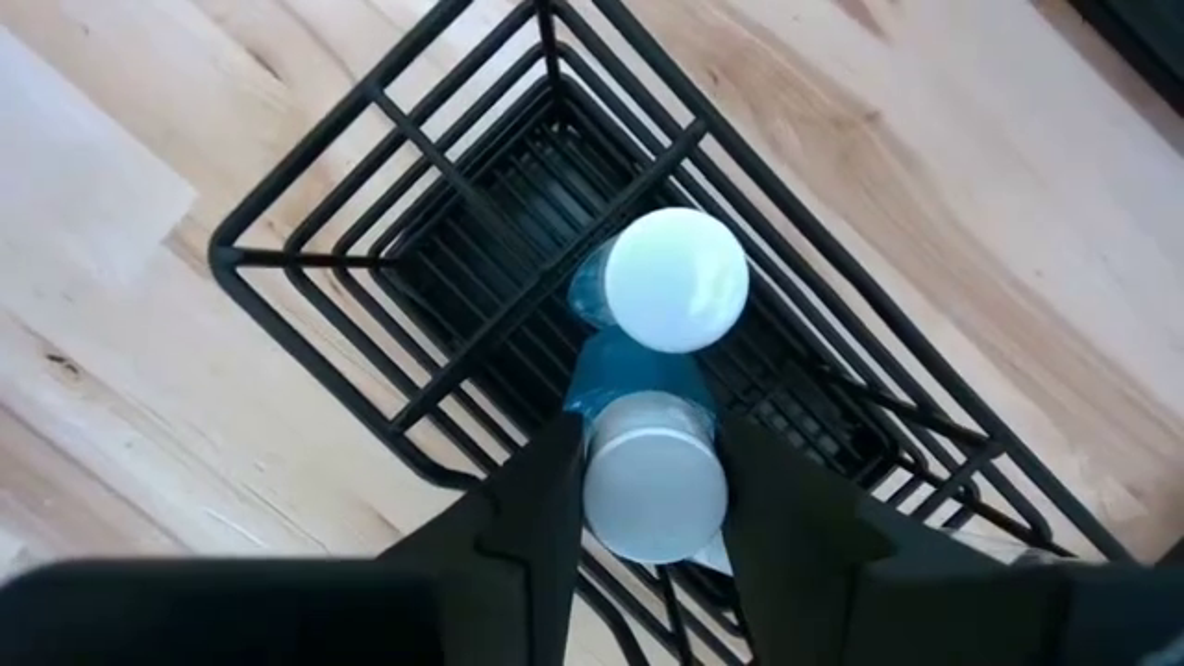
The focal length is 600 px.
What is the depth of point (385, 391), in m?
0.198
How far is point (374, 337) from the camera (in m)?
0.196
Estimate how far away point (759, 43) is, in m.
0.187
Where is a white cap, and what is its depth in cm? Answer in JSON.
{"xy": [676, 267], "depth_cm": 9.2}
